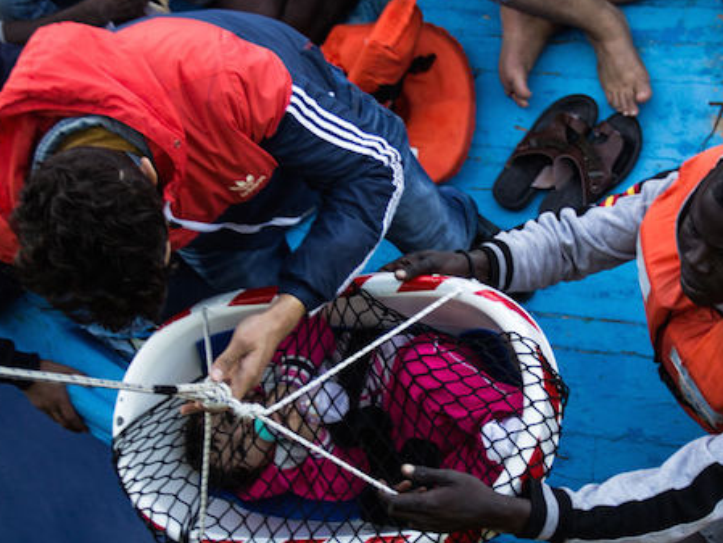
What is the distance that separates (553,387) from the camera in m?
1.29

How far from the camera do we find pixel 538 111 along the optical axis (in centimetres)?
235

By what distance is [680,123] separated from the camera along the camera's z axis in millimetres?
2144

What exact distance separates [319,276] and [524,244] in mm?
440

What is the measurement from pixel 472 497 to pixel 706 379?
48 centimetres

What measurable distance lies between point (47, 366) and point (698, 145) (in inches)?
68.7

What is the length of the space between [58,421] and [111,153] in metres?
1.19

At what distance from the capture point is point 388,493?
121cm

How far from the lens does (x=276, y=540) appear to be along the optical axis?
1257mm

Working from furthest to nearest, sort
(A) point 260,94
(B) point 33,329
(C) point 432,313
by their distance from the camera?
1. (B) point 33,329
2. (C) point 432,313
3. (A) point 260,94

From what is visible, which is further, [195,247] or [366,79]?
[366,79]

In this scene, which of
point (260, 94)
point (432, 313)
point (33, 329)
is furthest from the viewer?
point (33, 329)

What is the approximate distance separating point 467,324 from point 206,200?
55cm

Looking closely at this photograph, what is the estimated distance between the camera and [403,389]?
1.54 meters

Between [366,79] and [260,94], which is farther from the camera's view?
[366,79]

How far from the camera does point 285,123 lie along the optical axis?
1377mm

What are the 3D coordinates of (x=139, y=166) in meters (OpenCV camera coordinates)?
(-0.30, -0.14, 1.12)

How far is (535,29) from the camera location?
2303 millimetres

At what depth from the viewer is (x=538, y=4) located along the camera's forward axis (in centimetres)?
219

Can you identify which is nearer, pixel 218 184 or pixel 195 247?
pixel 218 184

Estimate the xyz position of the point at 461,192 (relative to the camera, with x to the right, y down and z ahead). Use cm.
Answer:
(28, -22, 223)

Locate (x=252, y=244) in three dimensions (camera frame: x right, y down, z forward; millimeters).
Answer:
(-232, -57, 1760)

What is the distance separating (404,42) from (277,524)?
4.58 feet
